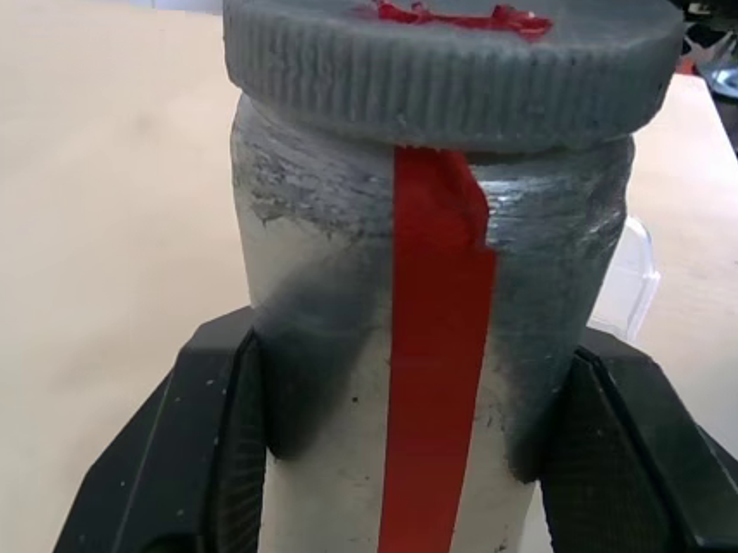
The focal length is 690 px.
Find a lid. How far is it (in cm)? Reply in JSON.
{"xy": [310, 52], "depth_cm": 5.9}
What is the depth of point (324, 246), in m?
0.07
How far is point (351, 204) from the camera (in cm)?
6.4
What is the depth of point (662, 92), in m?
0.07
